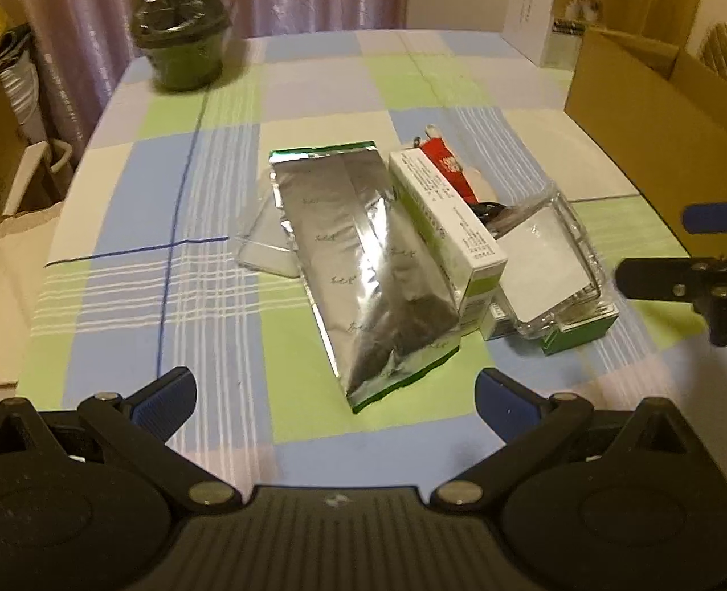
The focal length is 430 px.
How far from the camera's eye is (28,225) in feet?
2.262

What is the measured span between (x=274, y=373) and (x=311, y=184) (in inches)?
5.05

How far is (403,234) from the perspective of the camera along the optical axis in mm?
255

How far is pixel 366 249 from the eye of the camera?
25.6cm

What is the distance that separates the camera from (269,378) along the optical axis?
26.0 cm

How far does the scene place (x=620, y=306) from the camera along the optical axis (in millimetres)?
304

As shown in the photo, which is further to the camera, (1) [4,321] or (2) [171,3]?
(1) [4,321]

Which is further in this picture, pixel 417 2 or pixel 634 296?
pixel 417 2

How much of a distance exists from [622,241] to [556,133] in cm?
17.8

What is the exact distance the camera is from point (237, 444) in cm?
23.2

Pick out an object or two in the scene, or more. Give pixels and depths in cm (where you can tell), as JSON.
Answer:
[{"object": "silver foil pouch", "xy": [367, 270], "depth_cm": 25.3}, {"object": "dark green wrapped pot", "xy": [178, 29], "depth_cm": 38.5}, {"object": "red sachet", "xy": [450, 167]}, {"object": "open cardboard box", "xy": [669, 133], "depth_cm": 32.5}, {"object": "clear plastic case", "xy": [551, 270]}, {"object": "white open carton", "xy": [544, 12], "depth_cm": 50.5}]

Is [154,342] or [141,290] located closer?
[154,342]

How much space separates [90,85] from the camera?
117.6 centimetres

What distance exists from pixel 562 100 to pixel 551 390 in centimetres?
44.8

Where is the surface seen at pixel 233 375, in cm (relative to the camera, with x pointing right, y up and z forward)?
(-8.2, -5.2, 25.9)

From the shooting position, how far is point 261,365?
0.871 feet

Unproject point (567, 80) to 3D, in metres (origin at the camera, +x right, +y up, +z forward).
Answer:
(0.331, 0.334, 0.556)

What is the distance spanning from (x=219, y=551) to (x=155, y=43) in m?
0.525
